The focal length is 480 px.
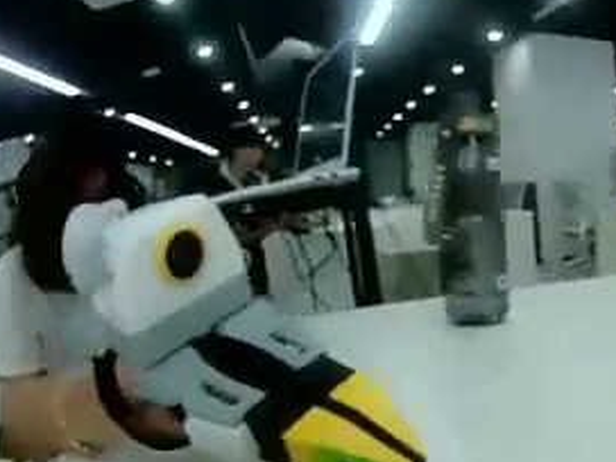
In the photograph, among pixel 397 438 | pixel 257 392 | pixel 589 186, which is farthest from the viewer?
pixel 589 186

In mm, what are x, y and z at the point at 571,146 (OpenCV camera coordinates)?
(2699, -1011, 4506)

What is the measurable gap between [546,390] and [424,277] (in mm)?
1883

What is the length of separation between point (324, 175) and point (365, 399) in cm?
55.7

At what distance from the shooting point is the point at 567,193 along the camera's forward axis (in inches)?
169.89

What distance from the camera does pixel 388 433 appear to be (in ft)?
0.547

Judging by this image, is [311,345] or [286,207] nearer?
[311,345]

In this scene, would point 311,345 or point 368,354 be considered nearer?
point 311,345

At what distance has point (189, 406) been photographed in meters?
0.193

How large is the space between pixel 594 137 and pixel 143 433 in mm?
5313

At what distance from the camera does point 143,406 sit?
0.825ft

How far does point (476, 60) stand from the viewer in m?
5.372

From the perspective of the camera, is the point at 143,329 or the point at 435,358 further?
the point at 435,358

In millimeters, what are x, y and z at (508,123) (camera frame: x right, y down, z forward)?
(2179, -1298, 5059)

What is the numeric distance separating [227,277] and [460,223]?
29.3cm

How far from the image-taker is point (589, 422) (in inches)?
9.26

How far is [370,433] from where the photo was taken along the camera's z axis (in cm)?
17.3

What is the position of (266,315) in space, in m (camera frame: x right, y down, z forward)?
(-0.023, 0.043, 0.250)

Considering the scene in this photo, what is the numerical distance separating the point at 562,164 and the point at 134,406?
16.899ft

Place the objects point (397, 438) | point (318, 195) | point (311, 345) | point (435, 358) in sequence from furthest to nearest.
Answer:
point (318, 195), point (435, 358), point (311, 345), point (397, 438)

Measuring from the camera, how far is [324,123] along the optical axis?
0.854m

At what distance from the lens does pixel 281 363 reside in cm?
21.4

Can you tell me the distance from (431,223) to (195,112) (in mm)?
6219
